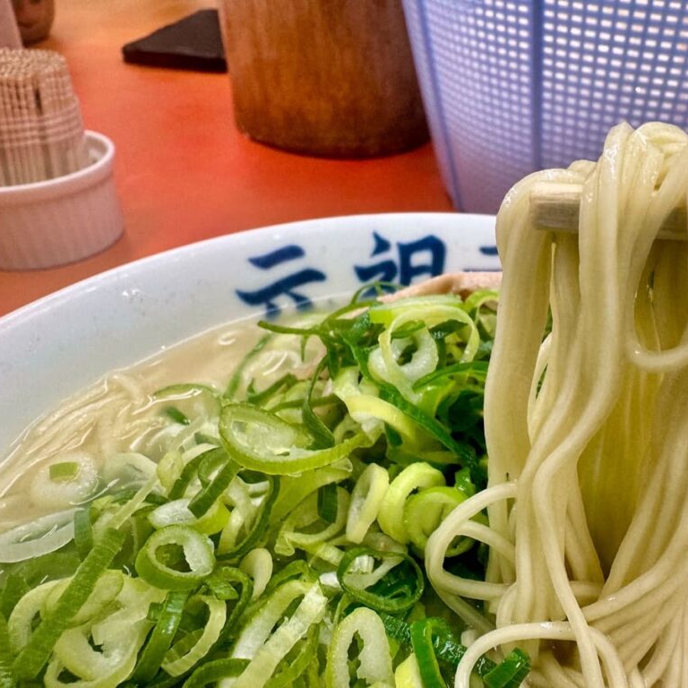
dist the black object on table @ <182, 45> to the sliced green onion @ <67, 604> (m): 0.39
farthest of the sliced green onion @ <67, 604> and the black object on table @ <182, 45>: black object on table
